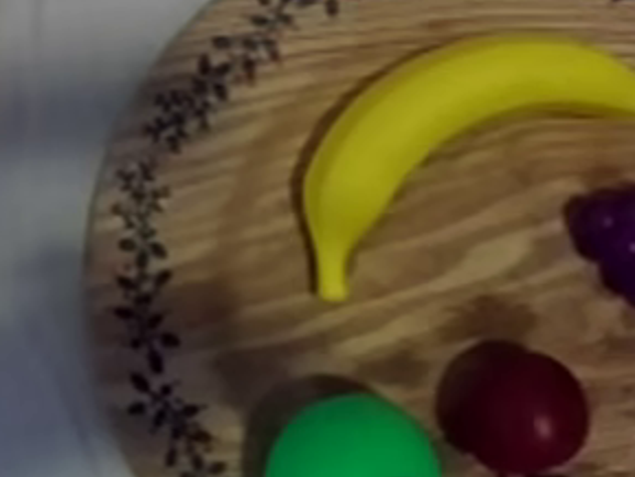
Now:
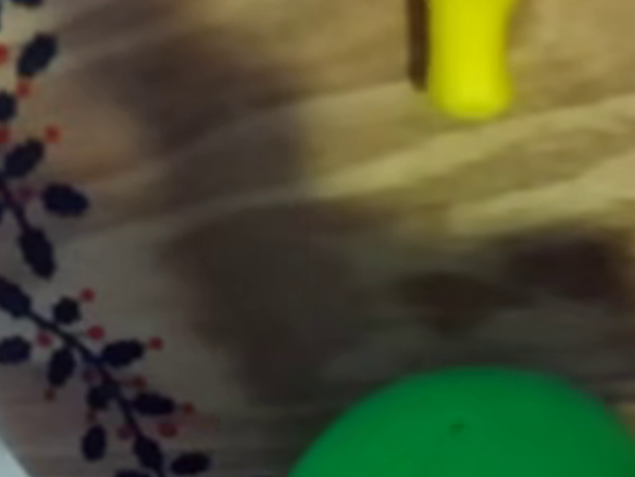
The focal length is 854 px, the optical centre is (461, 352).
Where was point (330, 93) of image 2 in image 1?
[278, 298]
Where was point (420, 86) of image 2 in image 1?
[314, 293]
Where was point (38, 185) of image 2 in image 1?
[159, 333]
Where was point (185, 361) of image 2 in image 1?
[217, 415]
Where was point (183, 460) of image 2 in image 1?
[214, 466]
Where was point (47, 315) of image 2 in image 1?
[156, 391]
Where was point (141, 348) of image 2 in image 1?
[198, 408]
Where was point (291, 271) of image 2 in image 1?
[264, 374]
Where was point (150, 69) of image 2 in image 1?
[209, 286]
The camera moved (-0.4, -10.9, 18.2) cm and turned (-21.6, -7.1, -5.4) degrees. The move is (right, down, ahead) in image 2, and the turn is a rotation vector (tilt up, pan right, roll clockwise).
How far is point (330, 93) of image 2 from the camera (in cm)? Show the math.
Match in image 1: (278, 298)
Lens distortion: too large to triangulate
Estimated depth ≈ 13.0 cm
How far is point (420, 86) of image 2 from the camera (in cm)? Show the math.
Match in image 1: (314, 293)
Lens distortion: too large to triangulate
Estimated depth ≈ 13.1 cm
